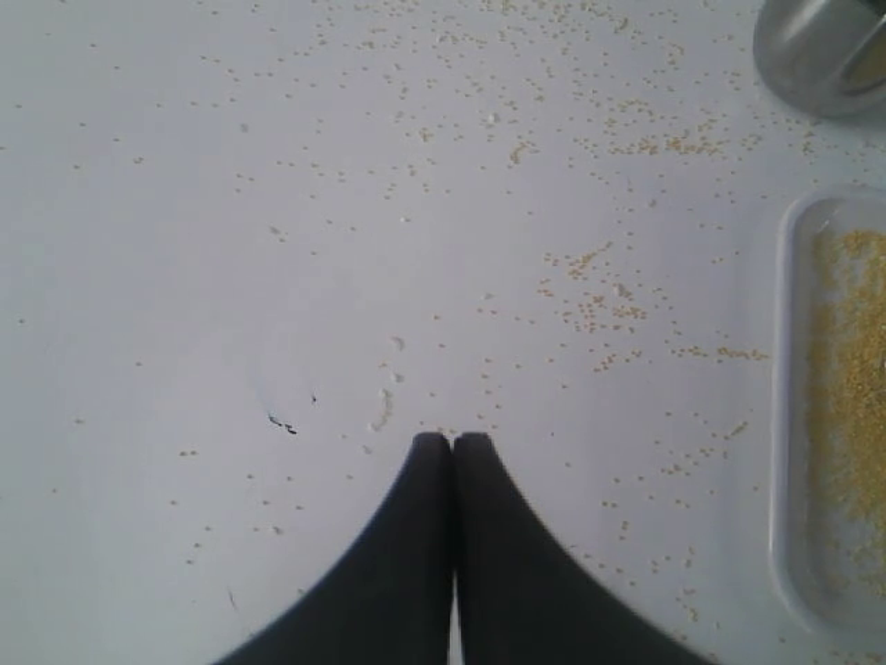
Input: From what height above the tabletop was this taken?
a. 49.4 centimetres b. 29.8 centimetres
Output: b
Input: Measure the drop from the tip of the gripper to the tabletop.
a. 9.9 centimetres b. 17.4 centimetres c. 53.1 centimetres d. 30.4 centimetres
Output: b
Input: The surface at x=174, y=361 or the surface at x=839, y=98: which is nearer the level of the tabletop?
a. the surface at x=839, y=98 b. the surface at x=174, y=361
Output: b
